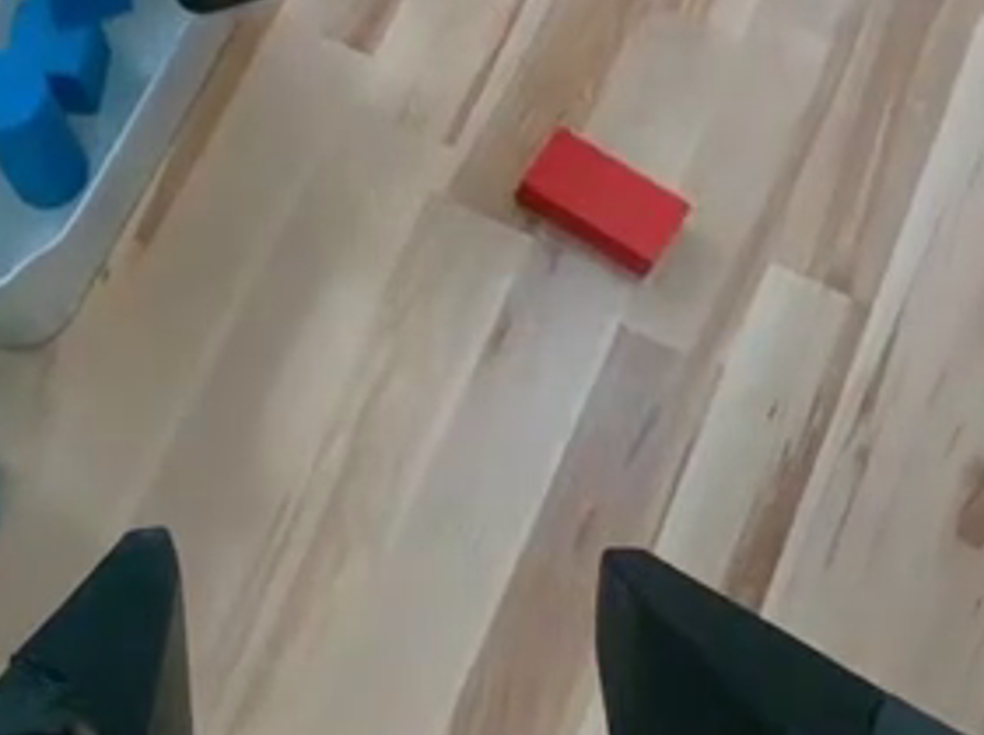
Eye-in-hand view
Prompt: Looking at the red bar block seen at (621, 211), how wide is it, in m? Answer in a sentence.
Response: Measured across, the red bar block seen at (621, 211) comes to 0.034 m.

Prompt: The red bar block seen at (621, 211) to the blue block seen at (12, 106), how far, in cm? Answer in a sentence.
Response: Going straight from the red bar block seen at (621, 211) to the blue block seen at (12, 106) covers 22.2 cm.

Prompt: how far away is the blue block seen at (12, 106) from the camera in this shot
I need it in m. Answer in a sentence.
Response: The estimated depth of the blue block seen at (12, 106) from the camera is 0.382 m.

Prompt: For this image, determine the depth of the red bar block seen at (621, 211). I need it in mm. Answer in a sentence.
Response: The camera sees the red bar block seen at (621, 211) at a depth of 429 mm.

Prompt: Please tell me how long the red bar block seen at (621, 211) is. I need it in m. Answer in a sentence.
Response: Based on the photo, the length of the red bar block seen at (621, 211) is estimated at 0.061 m.

